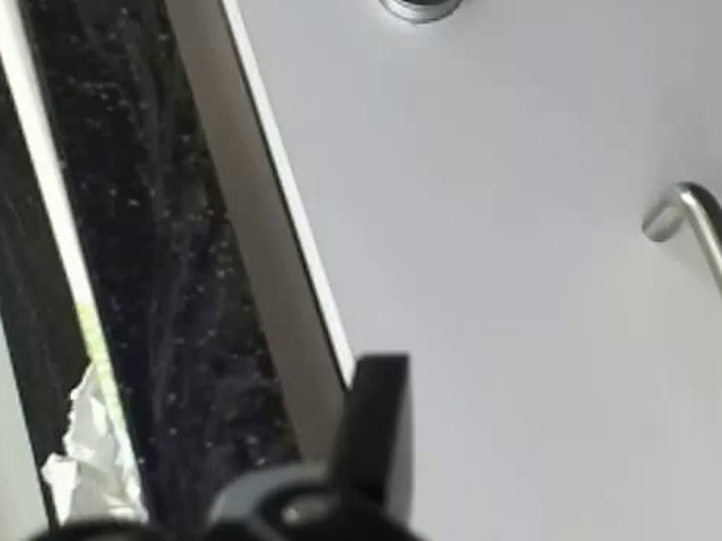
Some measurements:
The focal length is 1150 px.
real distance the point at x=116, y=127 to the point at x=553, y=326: 13.5 centimeters
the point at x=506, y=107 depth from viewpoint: 27.7 centimeters
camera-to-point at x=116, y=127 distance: 32.0 centimeters
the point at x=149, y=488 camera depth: 28.4 centimeters
